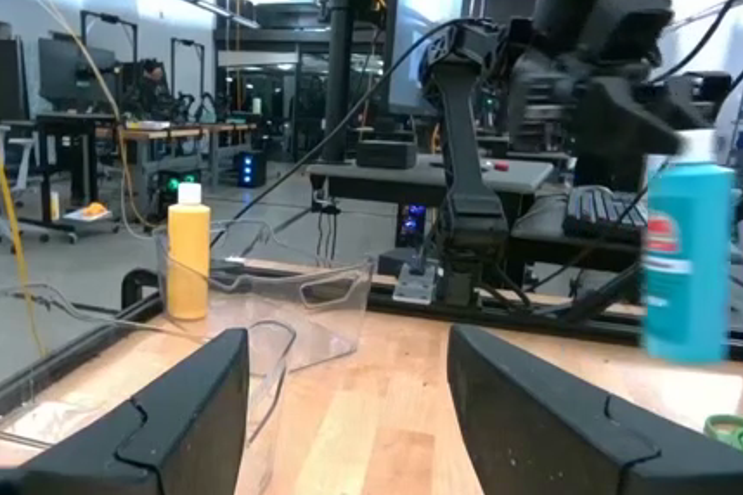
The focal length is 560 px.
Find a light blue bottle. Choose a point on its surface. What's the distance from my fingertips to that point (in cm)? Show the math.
Where the fingertips would meet: pixel (344, 344), depth: about 11.0 cm
Light blue bottle: pixel (686, 260), depth: about 37.9 cm
Forward = object depth - fingertip depth = 37.9 - 11.0 = 26.9 cm
Right of the fingertips: about 25.9 cm
Down from the fingertips: about -1.0 cm
Straight-line distance = sqrt(forward^2 + right^2 + down^2) = sqrt(26.9^2 + 25.9^2 + (-1.0)^2) = 37.4 cm
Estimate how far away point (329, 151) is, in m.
1.210
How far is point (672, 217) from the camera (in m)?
0.384
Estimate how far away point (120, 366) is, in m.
0.566
